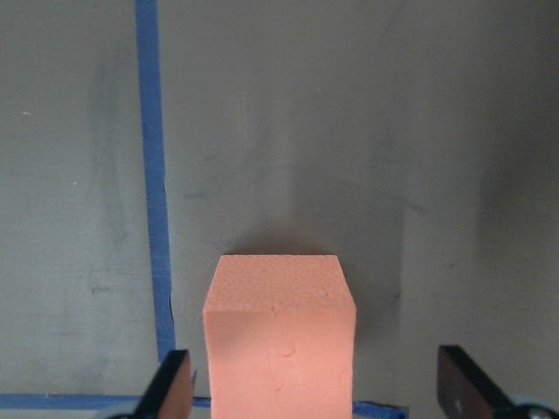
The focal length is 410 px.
Q: So how far away from us is the block seen at (x=280, y=336) in this picture?
(A) 15.3 centimetres (B) 7.8 centimetres (C) 3.9 centimetres
A: A
Q: Camera distance of the surface at (x=183, y=212)?
(A) 5.9 centimetres (B) 11.0 centimetres (C) 3.2 centimetres (D) 20.3 centimetres
A: D
Q: how far is it the block seen at (x=280, y=336) to the surface at (x=425, y=149)
(A) 5.7 centimetres (B) 8.0 centimetres (C) 4.0 centimetres (D) 11.2 centimetres
A: D
Q: what's the real distance the surface at (x=206, y=136) to the surface at (x=73, y=286)
(A) 7.6 centimetres (B) 10.6 centimetres
A: B
Q: Between the surface at (x=300, y=280) and the surface at (x=73, y=286), what's closest to the camera?
(A) the surface at (x=300, y=280) (B) the surface at (x=73, y=286)
A: A
Q: Estimate depth: the surface at (x=473, y=331).
(A) 12.6 centimetres (B) 7.3 centimetres (C) 21.8 centimetres (D) 4.2 centimetres
A: C
Q: Find the depth of the surface at (x=206, y=136).
(A) 68.7 centimetres (B) 45.0 centimetres (C) 19.4 centimetres (D) 29.5 centimetres
A: C
